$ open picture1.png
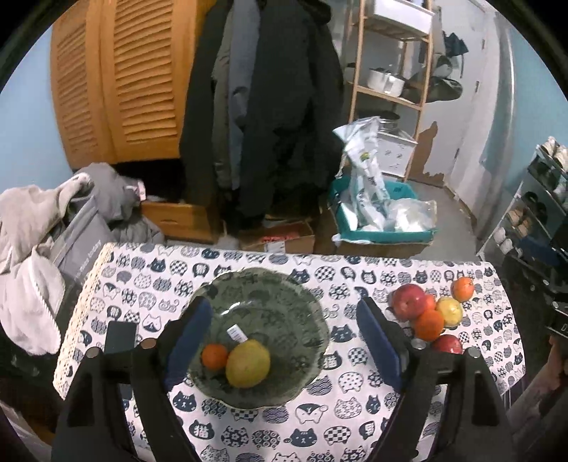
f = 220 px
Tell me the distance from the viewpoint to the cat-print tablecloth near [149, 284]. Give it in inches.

~15.4 inches.

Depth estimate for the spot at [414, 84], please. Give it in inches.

~24.0 inches.

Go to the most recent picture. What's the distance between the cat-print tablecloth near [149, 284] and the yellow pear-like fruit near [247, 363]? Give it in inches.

~10.7 inches.

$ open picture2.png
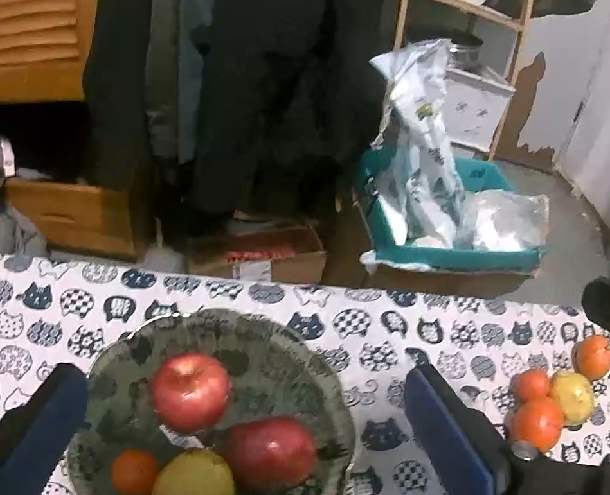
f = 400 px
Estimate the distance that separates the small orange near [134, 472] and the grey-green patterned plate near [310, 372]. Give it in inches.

~7.3 inches.

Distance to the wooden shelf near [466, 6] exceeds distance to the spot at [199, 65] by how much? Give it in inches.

~6.4 inches.

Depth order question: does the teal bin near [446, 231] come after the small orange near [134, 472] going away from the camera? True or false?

True.

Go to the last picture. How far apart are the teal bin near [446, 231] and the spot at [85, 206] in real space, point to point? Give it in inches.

~29.0 inches.

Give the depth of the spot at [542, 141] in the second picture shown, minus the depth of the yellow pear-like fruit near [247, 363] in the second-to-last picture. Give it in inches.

56.6 inches.

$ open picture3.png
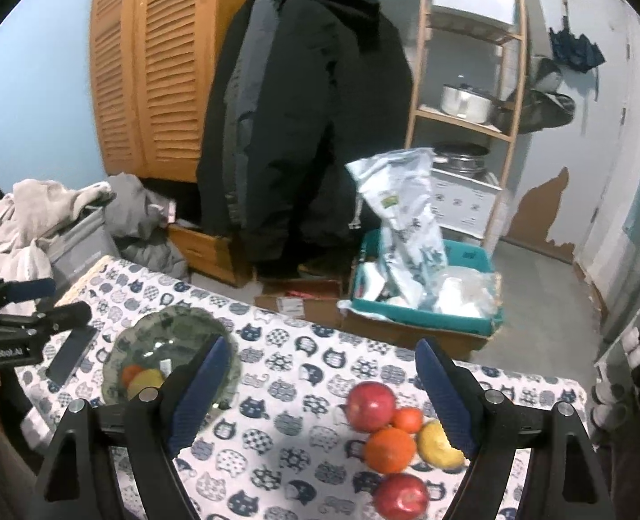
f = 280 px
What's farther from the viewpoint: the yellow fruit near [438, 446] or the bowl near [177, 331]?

The bowl.

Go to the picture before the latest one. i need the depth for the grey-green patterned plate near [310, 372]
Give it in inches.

~14.3 inches.

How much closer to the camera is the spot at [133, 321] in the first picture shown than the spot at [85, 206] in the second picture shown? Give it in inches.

16.8 inches.

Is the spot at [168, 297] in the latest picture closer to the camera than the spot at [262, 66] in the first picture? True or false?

False.

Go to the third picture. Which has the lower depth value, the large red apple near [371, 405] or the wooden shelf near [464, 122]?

The large red apple.

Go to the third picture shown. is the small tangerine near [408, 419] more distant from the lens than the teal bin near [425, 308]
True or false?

False.

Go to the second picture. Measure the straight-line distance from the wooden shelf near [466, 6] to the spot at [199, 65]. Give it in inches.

~22.5 inches.

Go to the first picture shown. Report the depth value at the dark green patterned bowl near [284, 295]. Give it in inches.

~15.8 inches.

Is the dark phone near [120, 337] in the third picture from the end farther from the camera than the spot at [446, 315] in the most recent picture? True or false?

False.

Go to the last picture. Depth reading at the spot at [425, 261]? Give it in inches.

~23.5 inches.

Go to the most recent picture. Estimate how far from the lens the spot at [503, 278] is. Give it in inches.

~46.8 inches.

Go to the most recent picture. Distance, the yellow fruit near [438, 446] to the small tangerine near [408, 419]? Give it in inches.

~2.4 inches.

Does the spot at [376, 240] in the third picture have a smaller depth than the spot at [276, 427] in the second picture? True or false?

False.

